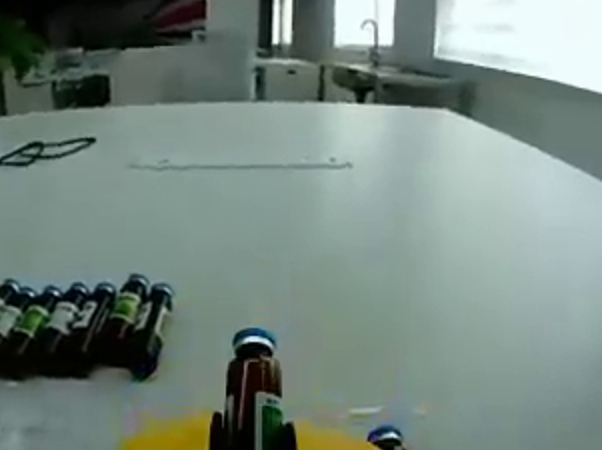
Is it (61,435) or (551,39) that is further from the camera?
(551,39)

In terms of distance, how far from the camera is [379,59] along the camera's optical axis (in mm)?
2656

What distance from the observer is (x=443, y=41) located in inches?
75.76

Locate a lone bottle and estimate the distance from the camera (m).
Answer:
[387,437], 0.157 m

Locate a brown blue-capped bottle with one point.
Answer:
(253, 393)

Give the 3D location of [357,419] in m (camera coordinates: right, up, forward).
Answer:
(0.027, -0.091, 0.183)

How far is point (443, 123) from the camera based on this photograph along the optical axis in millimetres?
976

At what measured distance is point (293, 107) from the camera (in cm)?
104.2

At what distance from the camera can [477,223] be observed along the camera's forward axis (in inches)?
16.08

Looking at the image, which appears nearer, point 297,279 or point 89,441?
point 89,441

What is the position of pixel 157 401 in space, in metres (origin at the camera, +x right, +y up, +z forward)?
(-0.068, -0.086, 0.184)

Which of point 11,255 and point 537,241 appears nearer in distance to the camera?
point 11,255

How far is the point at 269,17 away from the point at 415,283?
243.65 inches

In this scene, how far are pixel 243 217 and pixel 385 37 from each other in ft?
8.92

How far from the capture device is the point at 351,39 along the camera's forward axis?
3.51 metres

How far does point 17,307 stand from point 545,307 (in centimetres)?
35.5

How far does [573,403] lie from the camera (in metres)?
0.18

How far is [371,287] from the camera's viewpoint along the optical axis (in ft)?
0.96

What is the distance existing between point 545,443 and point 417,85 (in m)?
1.69
